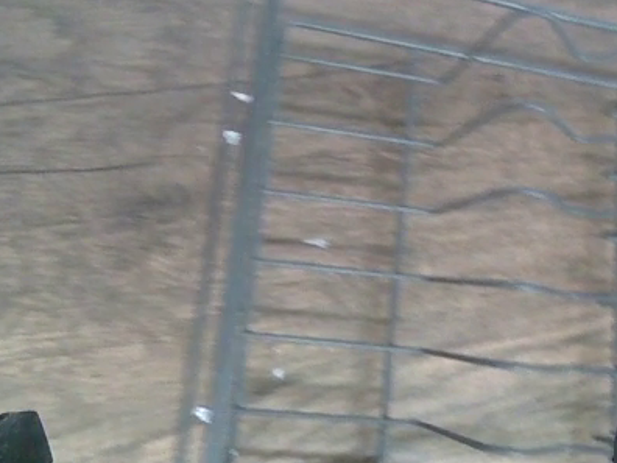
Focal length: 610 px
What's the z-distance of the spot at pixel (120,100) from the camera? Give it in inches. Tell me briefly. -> Roughly 10.5 inches from the viewpoint.
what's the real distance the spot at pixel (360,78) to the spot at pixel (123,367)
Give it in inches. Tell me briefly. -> 6.5 inches
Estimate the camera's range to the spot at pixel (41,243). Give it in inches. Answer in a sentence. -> The spot at pixel (41,243) sits about 10.0 inches away.
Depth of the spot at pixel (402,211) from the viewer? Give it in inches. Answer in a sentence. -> It's about 11.1 inches away.
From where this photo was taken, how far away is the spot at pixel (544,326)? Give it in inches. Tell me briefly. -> 11.3 inches, roughly.
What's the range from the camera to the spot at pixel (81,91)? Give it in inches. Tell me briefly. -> 10.4 inches from the camera.
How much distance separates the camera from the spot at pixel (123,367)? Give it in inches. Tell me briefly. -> 10.0 inches from the camera.
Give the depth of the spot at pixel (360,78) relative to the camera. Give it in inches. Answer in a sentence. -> Its depth is about 11.3 inches.
